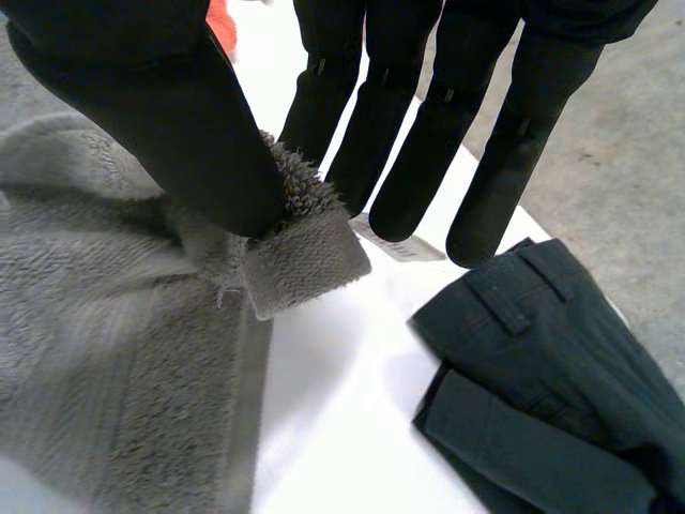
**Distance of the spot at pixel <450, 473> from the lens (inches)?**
About 10.1 in.

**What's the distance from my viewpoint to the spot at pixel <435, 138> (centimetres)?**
Somewhere near 12.7 cm.

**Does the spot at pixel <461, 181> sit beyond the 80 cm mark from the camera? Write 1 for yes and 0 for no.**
0

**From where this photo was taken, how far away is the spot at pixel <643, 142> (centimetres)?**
51.7 cm from the camera.

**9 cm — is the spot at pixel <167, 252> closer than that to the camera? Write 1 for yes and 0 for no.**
0

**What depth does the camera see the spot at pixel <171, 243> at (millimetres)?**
Close to 217 mm.

